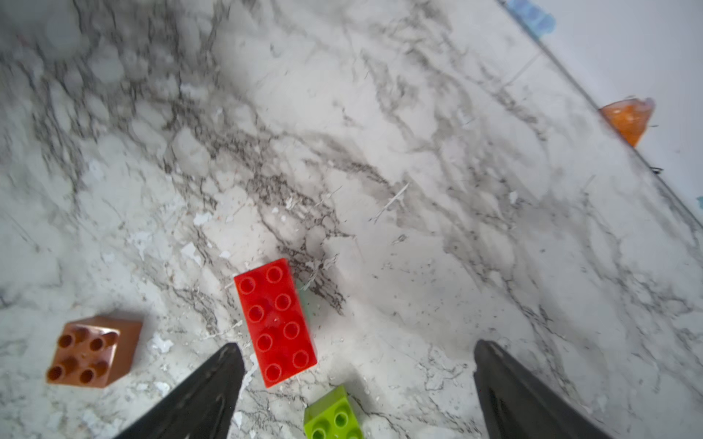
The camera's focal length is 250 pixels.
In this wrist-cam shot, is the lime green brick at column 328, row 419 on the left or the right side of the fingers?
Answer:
left
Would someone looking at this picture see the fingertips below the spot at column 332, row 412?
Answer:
no
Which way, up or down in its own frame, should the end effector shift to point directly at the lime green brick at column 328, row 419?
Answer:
down
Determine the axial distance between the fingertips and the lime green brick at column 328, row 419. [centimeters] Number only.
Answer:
2.6
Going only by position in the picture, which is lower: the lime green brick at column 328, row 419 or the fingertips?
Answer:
the lime green brick at column 328, row 419
